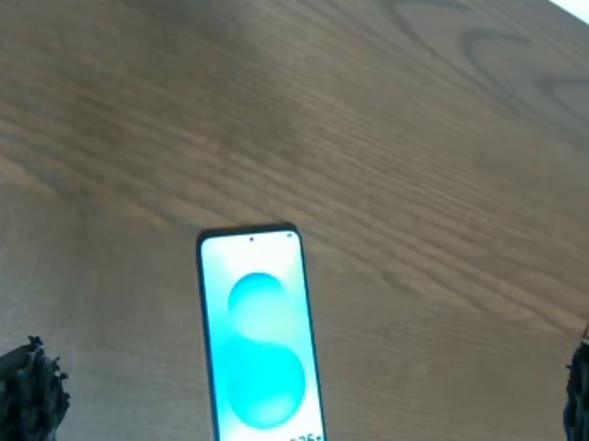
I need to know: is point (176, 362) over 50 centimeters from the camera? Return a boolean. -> false
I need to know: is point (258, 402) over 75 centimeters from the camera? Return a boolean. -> false
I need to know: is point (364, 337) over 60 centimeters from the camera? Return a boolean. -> false
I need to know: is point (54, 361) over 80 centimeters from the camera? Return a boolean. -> false
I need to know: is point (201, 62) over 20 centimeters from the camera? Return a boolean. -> true
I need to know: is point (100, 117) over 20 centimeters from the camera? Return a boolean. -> true
